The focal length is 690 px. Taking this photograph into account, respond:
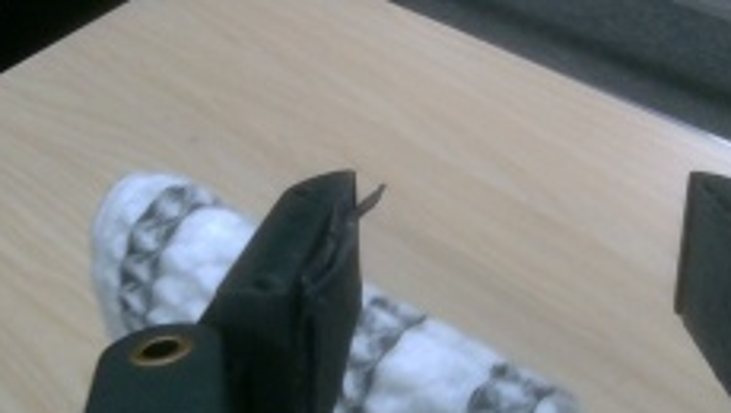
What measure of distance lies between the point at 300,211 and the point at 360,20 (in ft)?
1.655

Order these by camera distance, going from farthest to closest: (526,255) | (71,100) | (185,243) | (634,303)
(71,100), (526,255), (634,303), (185,243)

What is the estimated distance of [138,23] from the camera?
602 mm

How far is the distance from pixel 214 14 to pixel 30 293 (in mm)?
277

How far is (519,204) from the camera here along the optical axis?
427mm

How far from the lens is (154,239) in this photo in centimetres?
19.5

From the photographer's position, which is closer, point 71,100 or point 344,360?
point 344,360

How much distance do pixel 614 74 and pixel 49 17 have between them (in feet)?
3.555

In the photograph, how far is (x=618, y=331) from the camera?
1.190 ft

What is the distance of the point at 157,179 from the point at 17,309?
10.72 inches

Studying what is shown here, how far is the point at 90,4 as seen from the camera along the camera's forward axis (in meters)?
1.353

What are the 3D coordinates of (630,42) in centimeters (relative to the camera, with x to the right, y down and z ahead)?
(57.6, -35.5, 142.6)

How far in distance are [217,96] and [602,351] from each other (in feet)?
1.087

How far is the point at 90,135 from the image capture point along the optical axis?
520 mm

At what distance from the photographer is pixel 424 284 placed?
0.400 m

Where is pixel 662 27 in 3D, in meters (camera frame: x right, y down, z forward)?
(0.659, -0.398, 1.446)

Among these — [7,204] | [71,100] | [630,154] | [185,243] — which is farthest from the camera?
[71,100]

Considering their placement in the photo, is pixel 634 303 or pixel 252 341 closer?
pixel 252 341

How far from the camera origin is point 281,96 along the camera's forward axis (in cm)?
52.1

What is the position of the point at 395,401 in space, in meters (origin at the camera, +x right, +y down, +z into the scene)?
(0.007, 0.043, 0.156)

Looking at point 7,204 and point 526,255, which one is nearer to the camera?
point 526,255

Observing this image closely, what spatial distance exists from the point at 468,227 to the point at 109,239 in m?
0.256

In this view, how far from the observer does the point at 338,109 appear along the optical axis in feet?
1.652
